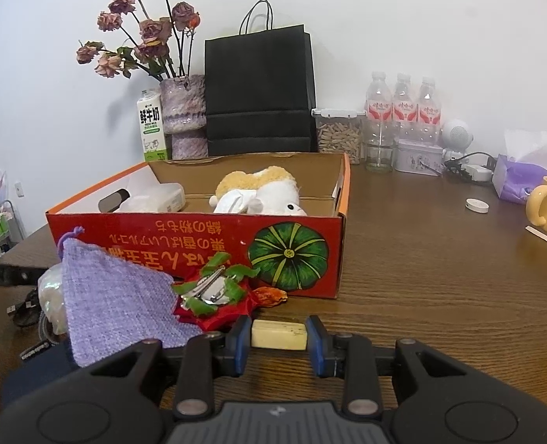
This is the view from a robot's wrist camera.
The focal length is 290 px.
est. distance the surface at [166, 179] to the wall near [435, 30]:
72cm
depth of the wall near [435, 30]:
53cm
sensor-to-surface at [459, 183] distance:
51cm
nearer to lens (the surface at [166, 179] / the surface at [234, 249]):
The surface at [234, 249]
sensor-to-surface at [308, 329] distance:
12cm
